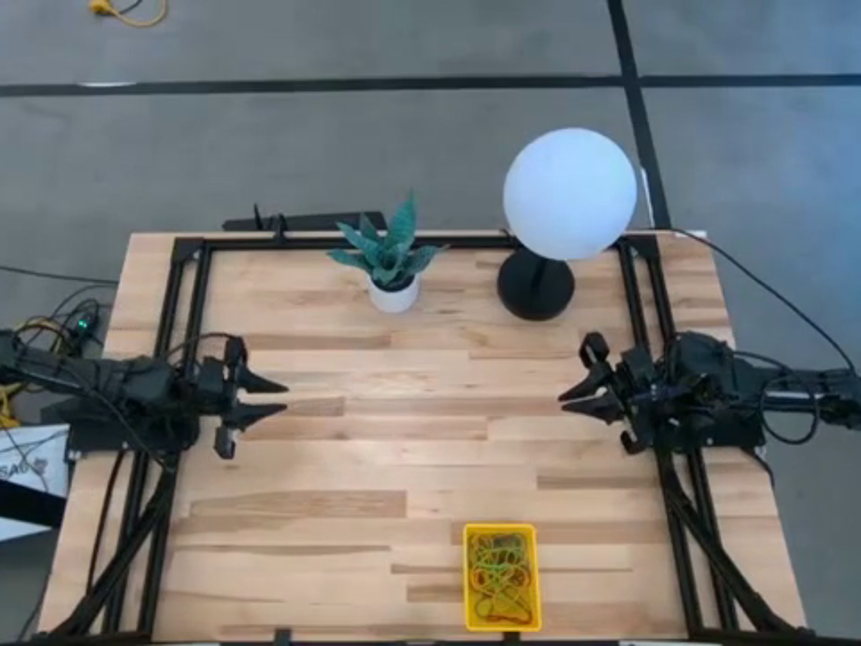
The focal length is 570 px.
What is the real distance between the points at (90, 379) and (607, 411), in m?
0.77
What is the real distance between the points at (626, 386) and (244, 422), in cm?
57.7
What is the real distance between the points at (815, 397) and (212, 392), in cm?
89.1
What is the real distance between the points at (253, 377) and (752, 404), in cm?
78.8
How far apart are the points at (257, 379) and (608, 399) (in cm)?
53.0
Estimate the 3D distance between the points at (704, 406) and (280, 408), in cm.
65.7
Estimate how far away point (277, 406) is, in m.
0.88
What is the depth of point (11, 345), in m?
0.86
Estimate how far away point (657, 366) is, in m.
0.85
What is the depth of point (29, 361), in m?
0.85
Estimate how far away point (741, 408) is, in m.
0.92
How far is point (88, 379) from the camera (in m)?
0.85
